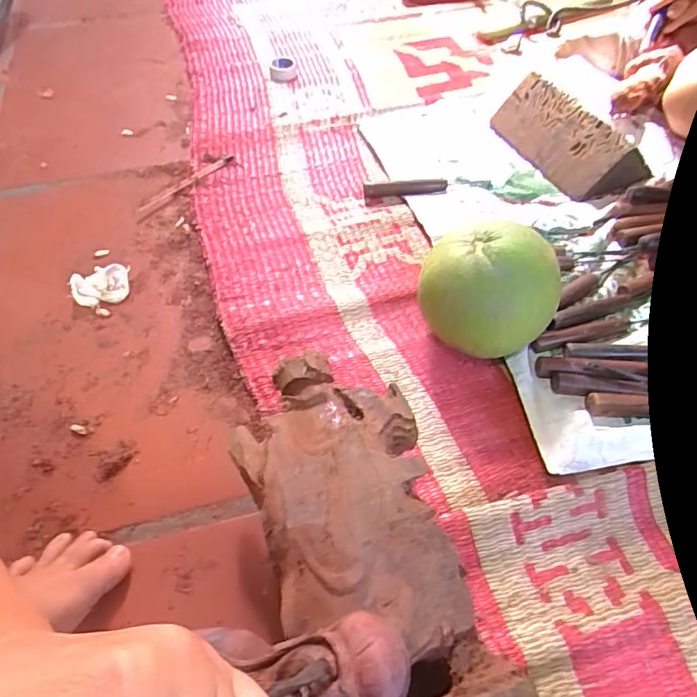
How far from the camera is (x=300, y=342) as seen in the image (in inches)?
21.95

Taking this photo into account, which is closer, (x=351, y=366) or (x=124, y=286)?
(x=351, y=366)

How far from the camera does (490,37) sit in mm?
932

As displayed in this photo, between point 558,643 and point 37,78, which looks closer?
point 558,643

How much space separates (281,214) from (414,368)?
0.934 ft

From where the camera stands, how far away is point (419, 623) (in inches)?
12.61

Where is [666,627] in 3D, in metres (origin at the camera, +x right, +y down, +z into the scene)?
(0.242, 0.213, 0.395)

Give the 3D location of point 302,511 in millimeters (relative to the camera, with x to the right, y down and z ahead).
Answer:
(-32, 115, 364)

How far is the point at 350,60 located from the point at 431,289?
0.628m

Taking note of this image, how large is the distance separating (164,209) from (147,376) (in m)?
0.257

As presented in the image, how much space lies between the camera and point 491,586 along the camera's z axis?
1.370ft

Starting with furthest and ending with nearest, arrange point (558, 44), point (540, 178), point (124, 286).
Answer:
point (558, 44)
point (540, 178)
point (124, 286)

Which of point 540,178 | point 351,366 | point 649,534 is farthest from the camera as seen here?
point 540,178

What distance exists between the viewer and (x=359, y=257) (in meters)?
0.630

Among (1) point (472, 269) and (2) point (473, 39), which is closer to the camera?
(1) point (472, 269)

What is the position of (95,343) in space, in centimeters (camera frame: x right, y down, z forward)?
(-27.4, -0.6, 56.0)

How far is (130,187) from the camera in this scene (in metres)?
0.715

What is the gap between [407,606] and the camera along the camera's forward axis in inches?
12.86

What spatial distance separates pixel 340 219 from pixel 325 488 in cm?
39.7

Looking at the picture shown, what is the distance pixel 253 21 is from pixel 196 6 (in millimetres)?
153

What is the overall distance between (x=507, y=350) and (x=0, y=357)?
0.526 meters

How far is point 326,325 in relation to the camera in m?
0.570

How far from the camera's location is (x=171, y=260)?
0.631 meters
